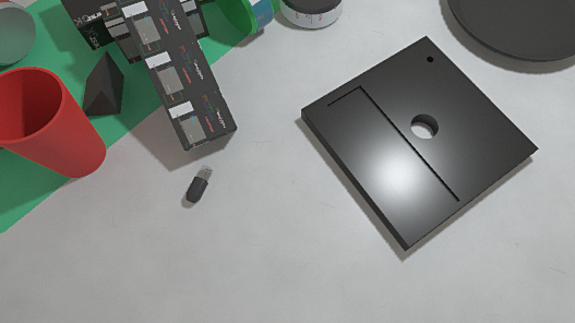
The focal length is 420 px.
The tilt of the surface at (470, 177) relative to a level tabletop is 0°.
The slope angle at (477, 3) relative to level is 0°.
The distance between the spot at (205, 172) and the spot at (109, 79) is 153 millimetres.
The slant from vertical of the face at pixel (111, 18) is 90°.
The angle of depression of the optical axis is 67°.
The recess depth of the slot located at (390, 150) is 4 millimetres.
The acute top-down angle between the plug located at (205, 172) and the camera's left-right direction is 68°.
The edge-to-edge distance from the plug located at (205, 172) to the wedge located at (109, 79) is 124 millimetres.
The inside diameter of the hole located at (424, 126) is 32 millimetres.
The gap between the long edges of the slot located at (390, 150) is 48 millimetres.
